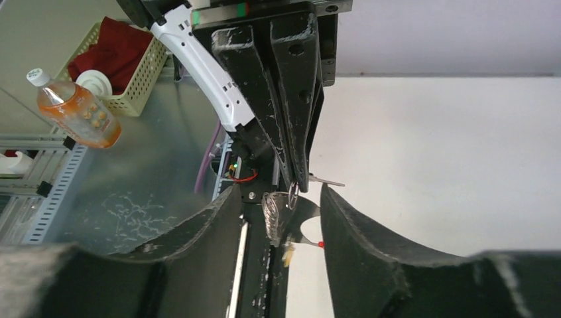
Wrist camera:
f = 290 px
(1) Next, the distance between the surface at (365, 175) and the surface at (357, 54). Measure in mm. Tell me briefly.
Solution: 332 mm
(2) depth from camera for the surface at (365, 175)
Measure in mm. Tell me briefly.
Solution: Close to 582 mm.
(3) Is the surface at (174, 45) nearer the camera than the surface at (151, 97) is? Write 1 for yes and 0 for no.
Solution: 1
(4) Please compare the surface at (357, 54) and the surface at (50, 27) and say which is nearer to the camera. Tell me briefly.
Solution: The surface at (357, 54) is in front.
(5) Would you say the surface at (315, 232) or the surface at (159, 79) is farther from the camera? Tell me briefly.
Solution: the surface at (159, 79)
